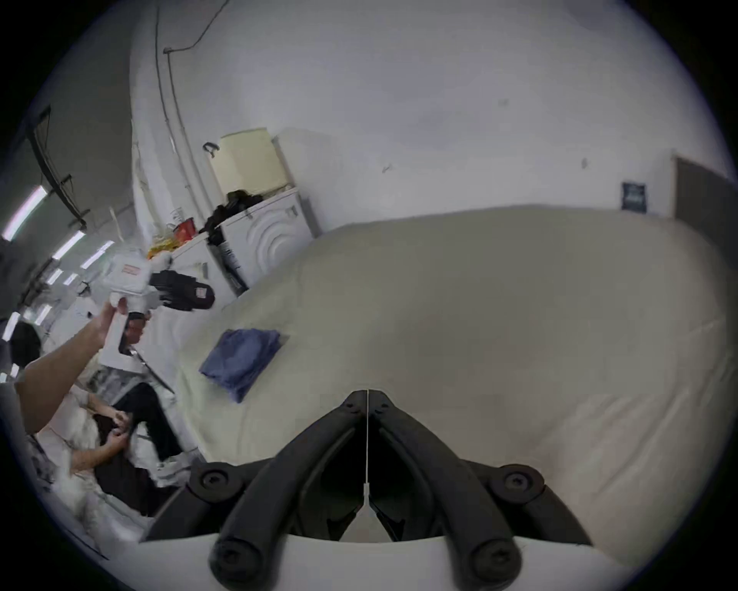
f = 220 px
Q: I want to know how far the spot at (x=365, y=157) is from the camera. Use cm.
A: 101.8 centimeters.
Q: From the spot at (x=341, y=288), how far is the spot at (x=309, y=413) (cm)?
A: 35.3 centimeters.
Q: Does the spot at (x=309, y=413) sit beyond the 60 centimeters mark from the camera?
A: No.
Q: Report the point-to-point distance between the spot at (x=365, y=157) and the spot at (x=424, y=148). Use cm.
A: 32.6 centimeters.
